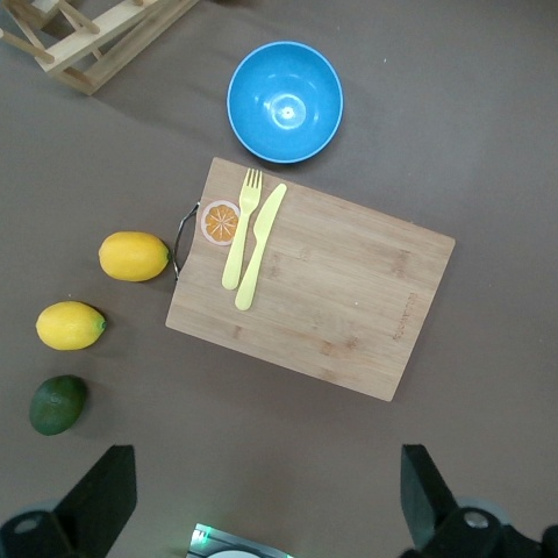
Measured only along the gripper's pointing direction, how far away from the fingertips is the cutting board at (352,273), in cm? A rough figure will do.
43 centimeters.

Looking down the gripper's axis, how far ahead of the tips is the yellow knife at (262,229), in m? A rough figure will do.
0.43 meters.

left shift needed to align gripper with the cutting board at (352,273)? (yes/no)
No.

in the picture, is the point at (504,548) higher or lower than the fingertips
Lower.

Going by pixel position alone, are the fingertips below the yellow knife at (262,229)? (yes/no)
Yes.

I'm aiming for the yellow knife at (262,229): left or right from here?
Left.

